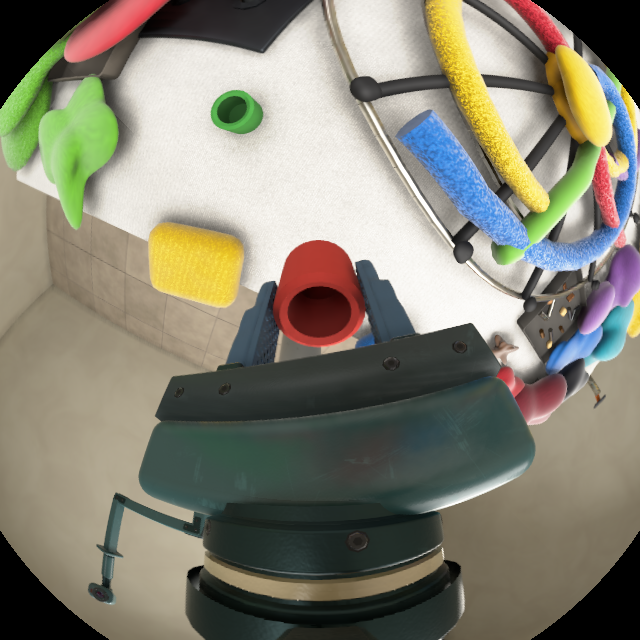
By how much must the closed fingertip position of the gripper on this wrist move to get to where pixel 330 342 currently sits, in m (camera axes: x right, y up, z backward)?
(0.008, -0.038, 0.011)

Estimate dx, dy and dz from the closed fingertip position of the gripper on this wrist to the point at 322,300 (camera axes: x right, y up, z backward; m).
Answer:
(0.003, -0.010, -0.020)

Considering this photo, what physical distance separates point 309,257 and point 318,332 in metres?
0.046

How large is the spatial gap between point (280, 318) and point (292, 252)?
5.1 cm

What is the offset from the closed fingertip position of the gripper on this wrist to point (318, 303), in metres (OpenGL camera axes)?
(0.000, -0.012, -0.018)

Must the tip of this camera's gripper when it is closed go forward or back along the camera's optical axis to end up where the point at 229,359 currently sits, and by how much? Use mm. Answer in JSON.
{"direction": "back", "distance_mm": 55}

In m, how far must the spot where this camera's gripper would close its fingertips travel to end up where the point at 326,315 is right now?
0.023

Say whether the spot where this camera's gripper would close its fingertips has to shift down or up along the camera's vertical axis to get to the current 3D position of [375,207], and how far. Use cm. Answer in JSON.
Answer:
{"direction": "up", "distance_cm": 13.4}

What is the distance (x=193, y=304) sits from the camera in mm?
1263

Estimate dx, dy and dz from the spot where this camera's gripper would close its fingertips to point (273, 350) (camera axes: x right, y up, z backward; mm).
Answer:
(-23, -40, 31)

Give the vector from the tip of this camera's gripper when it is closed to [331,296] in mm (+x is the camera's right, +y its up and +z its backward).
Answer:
(10, -7, -20)

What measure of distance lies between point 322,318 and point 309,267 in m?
0.045

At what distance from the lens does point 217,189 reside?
0.874 ft

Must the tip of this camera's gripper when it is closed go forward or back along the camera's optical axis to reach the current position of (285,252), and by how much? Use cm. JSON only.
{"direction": "forward", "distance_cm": 18.2}

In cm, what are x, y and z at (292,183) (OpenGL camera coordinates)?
(-3.7, 18.2, -27.0)

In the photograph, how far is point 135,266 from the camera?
1.071 meters

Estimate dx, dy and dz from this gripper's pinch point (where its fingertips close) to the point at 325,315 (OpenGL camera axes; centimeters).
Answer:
(0.5, -2.1, -0.5)

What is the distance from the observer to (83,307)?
119.6cm

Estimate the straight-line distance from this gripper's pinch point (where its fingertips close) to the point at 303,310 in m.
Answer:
0.021

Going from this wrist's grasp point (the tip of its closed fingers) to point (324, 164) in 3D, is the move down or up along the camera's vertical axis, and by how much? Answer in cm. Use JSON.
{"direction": "up", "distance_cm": 17.9}
